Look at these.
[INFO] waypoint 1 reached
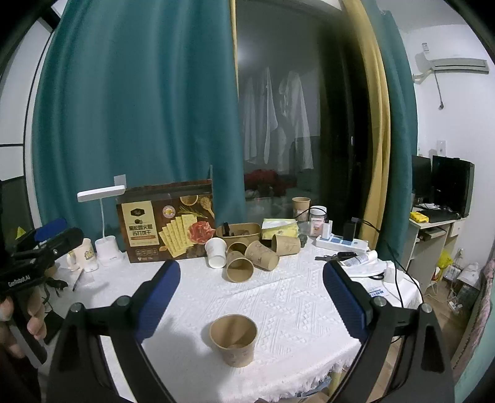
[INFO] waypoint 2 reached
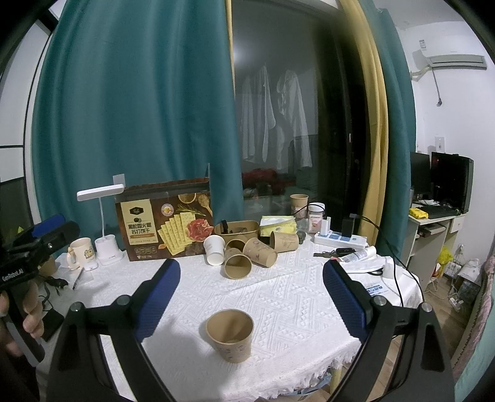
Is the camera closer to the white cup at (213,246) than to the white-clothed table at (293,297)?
No
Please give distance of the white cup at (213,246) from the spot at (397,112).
1.128 meters
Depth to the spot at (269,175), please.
1.309 meters
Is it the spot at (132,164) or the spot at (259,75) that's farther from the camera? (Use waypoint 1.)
The spot at (259,75)
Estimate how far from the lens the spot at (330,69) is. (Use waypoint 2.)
0.991 meters
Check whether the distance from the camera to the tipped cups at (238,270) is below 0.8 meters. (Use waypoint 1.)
Yes
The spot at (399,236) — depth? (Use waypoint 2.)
0.822 meters
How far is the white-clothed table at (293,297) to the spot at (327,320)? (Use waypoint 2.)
0.108 meters
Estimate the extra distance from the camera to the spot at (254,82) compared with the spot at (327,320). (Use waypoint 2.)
0.732 meters
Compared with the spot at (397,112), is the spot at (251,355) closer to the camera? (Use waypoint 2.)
Yes
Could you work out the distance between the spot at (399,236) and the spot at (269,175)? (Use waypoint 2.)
0.949 meters
